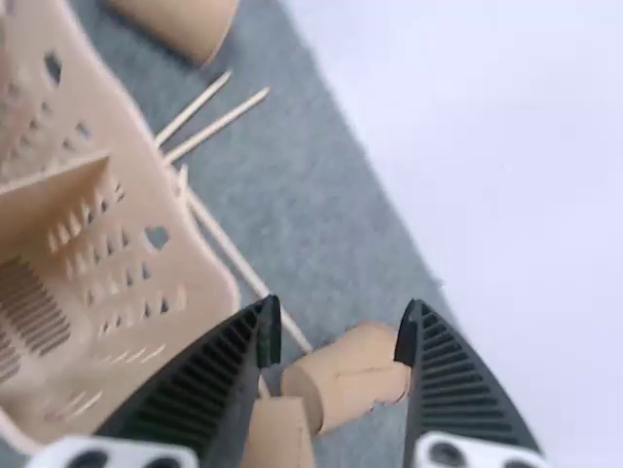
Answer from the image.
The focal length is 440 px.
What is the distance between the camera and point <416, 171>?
0.508m.
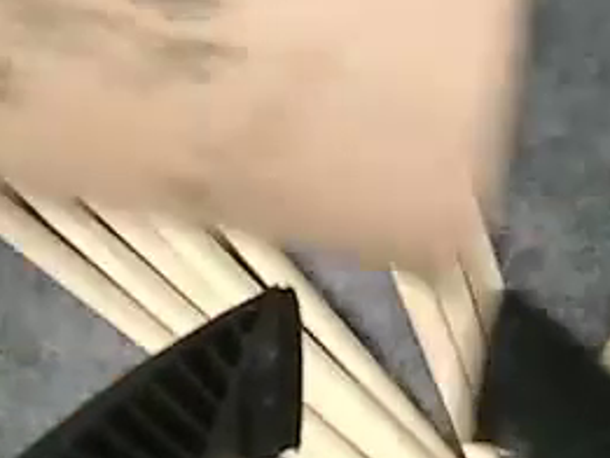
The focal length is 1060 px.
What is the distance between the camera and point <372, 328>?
0.201m.
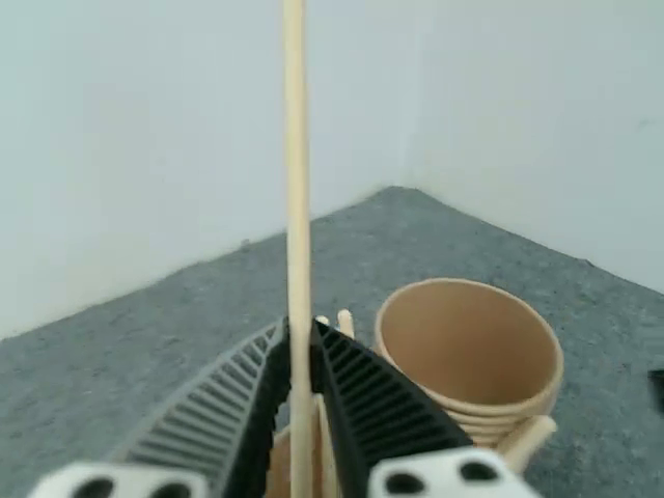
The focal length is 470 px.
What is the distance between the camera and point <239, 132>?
0.529m.
